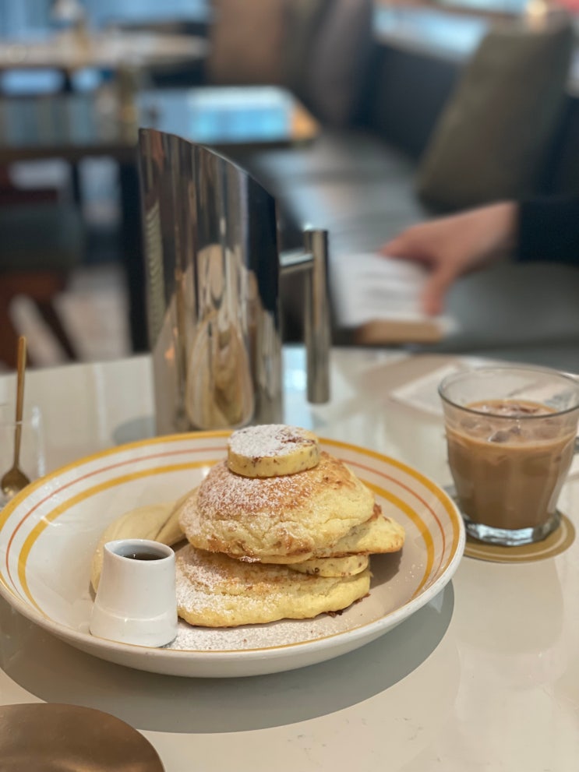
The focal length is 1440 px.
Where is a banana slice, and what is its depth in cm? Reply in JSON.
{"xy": [141, 529], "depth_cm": 81.1}
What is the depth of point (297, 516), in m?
0.749
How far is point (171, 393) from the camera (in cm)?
96.6
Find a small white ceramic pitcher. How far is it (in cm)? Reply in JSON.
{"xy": [136, 593], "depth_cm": 72.3}
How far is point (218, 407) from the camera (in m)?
0.961
